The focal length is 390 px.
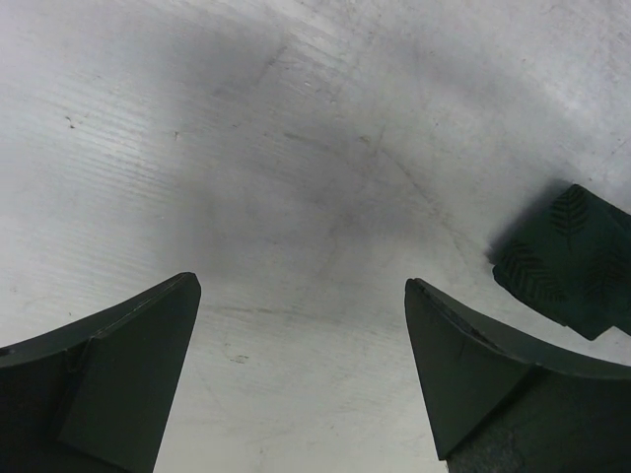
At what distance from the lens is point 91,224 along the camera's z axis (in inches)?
6.41

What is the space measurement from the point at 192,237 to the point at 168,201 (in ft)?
0.06

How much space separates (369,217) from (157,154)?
0.10 m

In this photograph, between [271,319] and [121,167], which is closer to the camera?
[121,167]

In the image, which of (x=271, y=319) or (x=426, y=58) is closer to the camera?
(x=426, y=58)

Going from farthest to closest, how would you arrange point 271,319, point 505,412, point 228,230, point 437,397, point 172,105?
point 271,319 > point 228,230 > point 172,105 > point 437,397 > point 505,412

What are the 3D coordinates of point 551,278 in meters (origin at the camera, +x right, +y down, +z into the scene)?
(0.106, 0.017, 0.170)

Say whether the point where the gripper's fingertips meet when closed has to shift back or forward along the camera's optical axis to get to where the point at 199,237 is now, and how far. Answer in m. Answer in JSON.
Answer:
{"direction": "forward", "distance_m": 0.023}

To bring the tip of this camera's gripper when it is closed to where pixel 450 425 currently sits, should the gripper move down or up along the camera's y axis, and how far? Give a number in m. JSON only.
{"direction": "down", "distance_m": 0.031}

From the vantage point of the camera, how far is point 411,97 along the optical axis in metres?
0.16

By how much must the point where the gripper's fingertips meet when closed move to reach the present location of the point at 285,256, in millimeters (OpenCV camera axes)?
(-8, -10, 34)

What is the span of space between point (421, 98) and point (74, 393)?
0.15m

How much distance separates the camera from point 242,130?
15.4cm

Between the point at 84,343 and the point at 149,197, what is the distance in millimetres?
92

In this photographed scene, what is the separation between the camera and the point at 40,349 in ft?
0.25

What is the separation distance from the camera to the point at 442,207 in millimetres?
183

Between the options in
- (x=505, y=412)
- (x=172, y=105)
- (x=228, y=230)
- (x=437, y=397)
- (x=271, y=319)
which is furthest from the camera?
(x=271, y=319)

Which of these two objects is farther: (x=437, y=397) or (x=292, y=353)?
(x=292, y=353)

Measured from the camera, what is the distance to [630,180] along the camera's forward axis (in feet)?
0.63

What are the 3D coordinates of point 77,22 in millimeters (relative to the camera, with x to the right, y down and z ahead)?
(-80, -74, 130)

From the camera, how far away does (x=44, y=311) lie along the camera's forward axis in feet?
0.59

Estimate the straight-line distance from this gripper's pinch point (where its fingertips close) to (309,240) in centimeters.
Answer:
3.6

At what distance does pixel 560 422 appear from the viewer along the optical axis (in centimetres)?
5.6

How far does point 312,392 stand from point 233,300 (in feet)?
0.27

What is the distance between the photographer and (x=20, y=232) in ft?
0.53

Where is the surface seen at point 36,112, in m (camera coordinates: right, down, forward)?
(-0.101, -0.047, 0.141)

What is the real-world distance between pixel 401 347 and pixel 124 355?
0.16 meters
